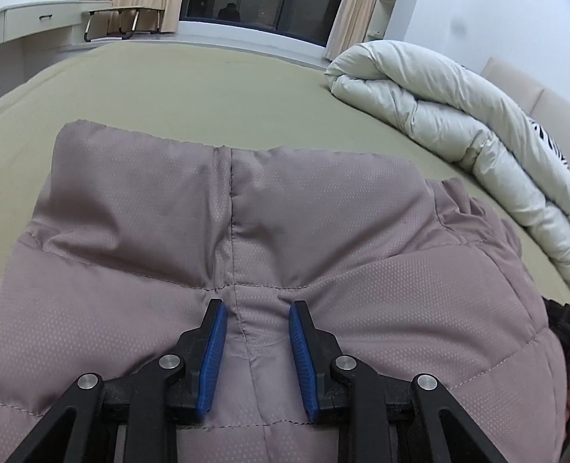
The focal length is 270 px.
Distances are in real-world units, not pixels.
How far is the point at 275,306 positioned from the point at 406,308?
64 mm

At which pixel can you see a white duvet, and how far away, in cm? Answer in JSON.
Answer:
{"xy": [465, 113], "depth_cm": 59.2}

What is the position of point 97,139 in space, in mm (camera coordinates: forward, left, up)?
(125, 106, 55)

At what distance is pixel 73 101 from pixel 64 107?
25 mm

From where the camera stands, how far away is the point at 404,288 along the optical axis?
0.125m

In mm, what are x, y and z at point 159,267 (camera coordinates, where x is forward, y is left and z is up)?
(125, 62, -17)

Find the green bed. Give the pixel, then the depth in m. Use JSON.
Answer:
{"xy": [177, 82], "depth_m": 0.411}

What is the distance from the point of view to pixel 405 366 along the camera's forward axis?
0.100m

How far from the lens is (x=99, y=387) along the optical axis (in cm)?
5.5

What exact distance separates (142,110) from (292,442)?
1.164 feet

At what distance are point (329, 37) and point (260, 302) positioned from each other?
3183 mm

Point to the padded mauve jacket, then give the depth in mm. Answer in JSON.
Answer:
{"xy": [177, 233], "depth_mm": 129}

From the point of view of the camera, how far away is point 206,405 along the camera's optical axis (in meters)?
0.063

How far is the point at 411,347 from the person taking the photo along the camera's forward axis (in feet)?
0.347

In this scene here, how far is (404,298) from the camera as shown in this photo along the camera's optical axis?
12.1 centimetres

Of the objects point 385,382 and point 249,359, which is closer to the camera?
point 385,382

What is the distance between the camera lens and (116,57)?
53.6 cm

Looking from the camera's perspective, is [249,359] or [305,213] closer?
[249,359]

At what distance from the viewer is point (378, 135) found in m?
0.514

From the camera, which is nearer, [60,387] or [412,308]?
[60,387]
